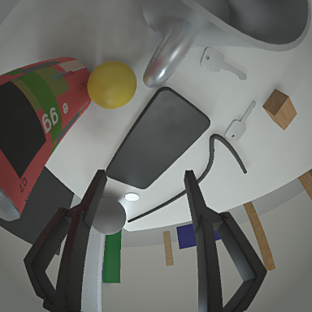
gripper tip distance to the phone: 0.045 metres
